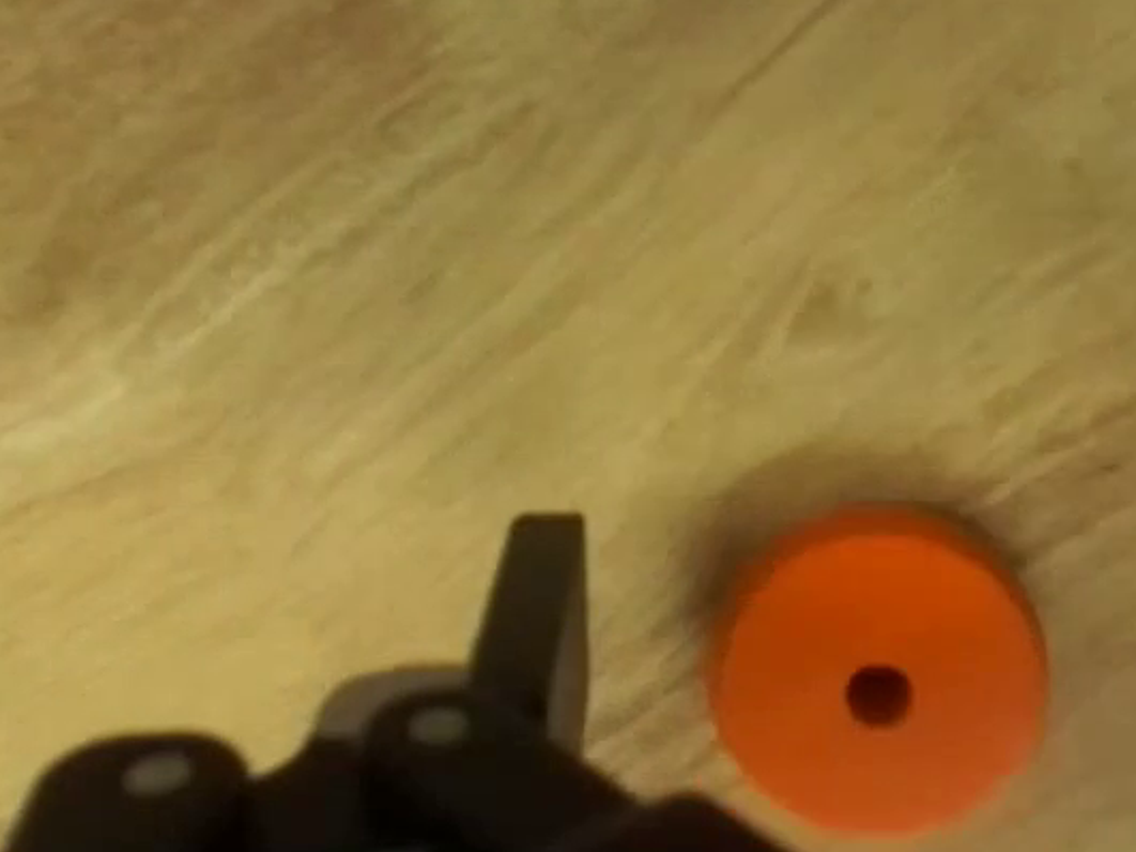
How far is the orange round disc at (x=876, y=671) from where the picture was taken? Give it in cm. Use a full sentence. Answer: The estimated depth of the orange round disc at (x=876, y=671) from the camera is 17.6 centimeters.
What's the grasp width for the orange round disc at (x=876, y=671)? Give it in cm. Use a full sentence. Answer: The span of the orange round disc at (x=876, y=671) from edge to edge is 3.6 centimeters.
